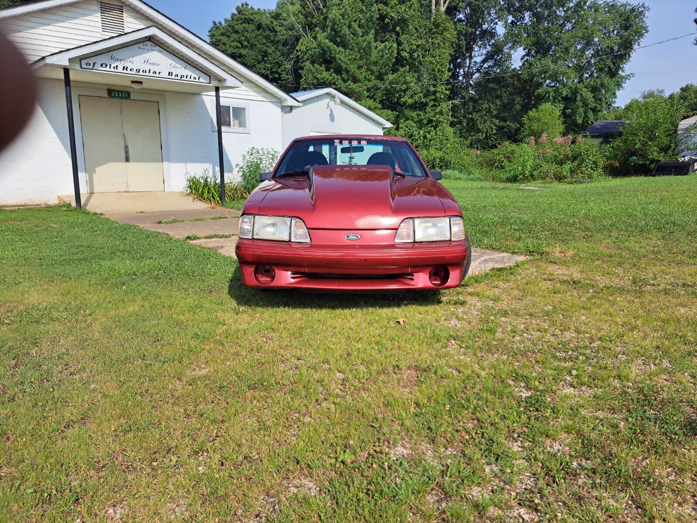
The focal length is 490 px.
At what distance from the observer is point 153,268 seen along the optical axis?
5.41m

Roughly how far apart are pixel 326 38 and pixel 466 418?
3472cm

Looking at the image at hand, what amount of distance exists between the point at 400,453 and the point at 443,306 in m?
2.07

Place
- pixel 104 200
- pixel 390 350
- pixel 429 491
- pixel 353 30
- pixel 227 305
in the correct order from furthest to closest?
pixel 353 30, pixel 104 200, pixel 227 305, pixel 390 350, pixel 429 491

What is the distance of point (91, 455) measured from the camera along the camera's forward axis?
2.17 meters

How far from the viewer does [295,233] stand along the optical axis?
3748mm

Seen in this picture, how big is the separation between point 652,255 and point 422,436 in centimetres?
482

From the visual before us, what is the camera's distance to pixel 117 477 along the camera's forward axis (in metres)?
2.05

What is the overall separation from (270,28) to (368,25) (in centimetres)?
1239

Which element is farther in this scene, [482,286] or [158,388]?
[482,286]

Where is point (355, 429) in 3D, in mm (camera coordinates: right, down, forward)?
(36, 820, 2381)

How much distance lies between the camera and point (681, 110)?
23.4 m

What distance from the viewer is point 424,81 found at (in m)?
36.1

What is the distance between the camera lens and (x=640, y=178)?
2128 centimetres

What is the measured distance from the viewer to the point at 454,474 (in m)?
2.07

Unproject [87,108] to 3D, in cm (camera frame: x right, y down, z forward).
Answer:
(-658, -386, 1234)

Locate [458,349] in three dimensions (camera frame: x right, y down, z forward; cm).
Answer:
(74, 59, 328)

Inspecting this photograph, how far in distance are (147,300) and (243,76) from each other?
12345 mm

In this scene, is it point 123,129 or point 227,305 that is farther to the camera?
point 123,129

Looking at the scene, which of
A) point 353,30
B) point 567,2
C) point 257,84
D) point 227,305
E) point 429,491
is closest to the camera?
point 429,491

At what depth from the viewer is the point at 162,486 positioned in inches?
79.0

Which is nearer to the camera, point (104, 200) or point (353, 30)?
point (104, 200)

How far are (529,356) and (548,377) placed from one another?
30 centimetres
